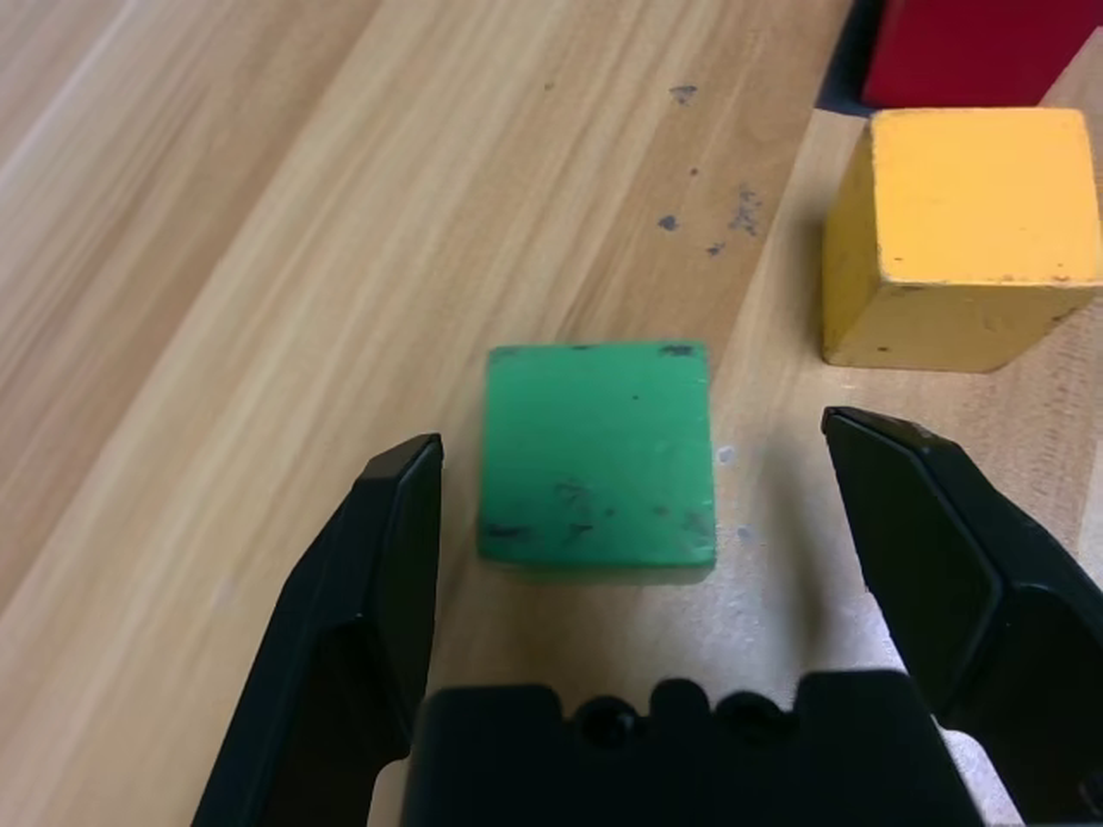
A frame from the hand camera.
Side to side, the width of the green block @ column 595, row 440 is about 4.0 centimeters.
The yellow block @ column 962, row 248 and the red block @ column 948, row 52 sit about 7.1 centimeters from each other.
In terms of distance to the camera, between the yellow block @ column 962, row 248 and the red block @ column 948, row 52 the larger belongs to the red block.
